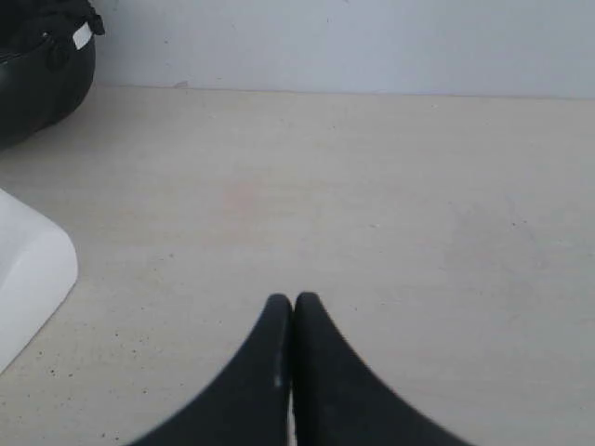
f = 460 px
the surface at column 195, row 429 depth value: 62 millimetres.
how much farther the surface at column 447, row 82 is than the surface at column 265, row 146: 99 millimetres.
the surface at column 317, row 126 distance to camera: 561 millimetres.
